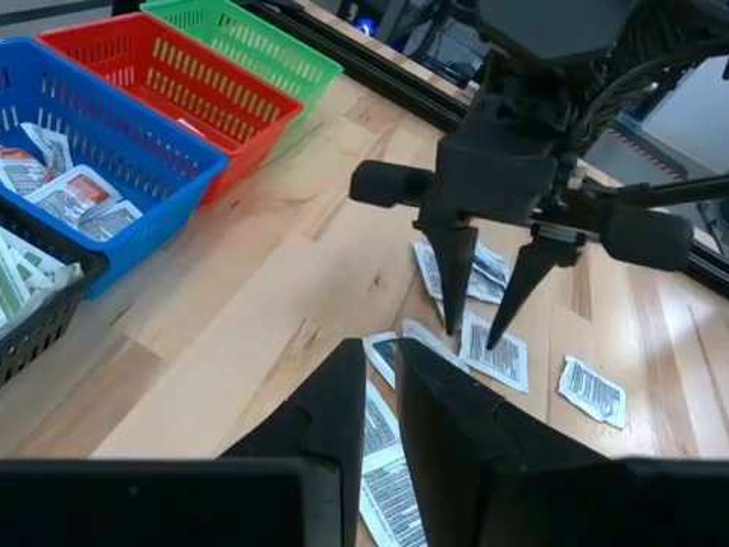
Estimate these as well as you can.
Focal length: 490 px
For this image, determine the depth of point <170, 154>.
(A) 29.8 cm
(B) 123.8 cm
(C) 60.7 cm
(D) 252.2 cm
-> A
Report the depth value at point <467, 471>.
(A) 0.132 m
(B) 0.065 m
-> B
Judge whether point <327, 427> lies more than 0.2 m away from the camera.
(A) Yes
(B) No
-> B
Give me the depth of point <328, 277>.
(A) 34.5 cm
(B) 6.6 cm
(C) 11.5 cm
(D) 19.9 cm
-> A
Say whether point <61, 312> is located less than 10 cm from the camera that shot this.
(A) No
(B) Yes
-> A
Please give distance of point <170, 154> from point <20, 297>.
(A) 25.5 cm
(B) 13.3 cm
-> B
